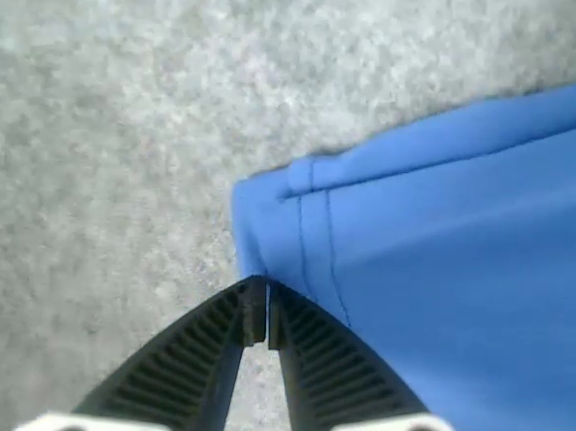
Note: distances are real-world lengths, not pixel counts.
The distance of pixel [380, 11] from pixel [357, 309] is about 0.083 meters.
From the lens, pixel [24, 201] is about 0.136 meters away.
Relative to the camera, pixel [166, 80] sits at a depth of 0.121 meters.
